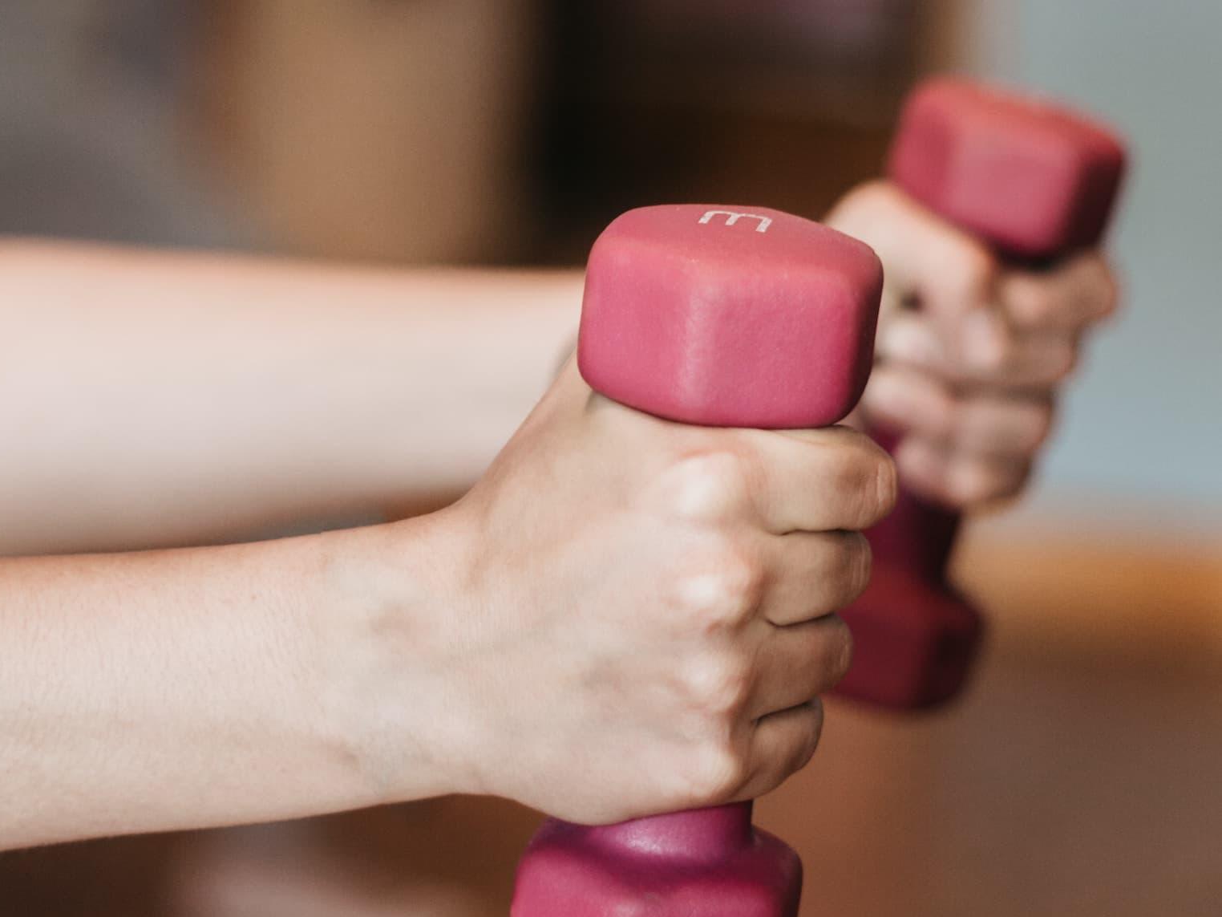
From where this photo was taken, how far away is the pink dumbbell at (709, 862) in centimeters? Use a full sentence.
The camera sees the pink dumbbell at (709, 862) at a depth of 56.7 cm.

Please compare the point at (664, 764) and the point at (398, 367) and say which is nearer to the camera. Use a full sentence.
Between the point at (664, 764) and the point at (398, 367), the lens is nearest to the point at (664, 764).

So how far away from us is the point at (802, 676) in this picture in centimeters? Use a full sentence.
As far as I can tell, the point at (802, 676) is 54.7 cm from the camera.

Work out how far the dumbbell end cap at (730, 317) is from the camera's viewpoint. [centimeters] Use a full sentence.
From where the picture was taken, the dumbbell end cap at (730, 317) is about 51.5 cm away.

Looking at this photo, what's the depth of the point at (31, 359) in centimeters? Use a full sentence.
Along the camera's viewing axis, the point at (31, 359) is 79.1 cm out.

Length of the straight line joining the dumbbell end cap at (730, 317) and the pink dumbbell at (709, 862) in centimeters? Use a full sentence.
The distance from the dumbbell end cap at (730, 317) to the pink dumbbell at (709, 862) is 13.0 cm.

